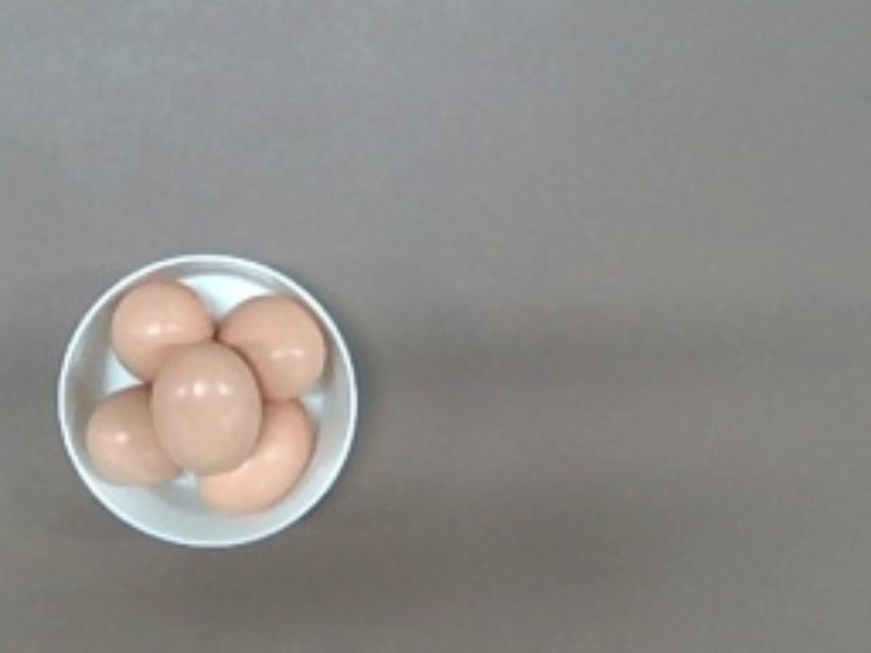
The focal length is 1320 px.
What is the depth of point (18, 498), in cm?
58.3
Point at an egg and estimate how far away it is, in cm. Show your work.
Location: (202, 382)
Edges: (207, 341), (207, 474)
Size in the image = 474 - 341 = 133 px
True size ≈ 5.3 cm
Distance = focal length × true size / size in the image = 1320 × 5.3 / 133 = 52.6 cm
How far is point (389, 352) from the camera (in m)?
0.572
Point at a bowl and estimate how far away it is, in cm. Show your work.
Location: (165, 511)
Edges: (59, 401), (355, 401)
Size in the image = 355 - 59 = 296 px
True size ≈ 12.0 cm
Distance = focal length × true size / size in the image = 1320 × 12.0 / 296 = 53.5 cm
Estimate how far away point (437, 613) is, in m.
0.590
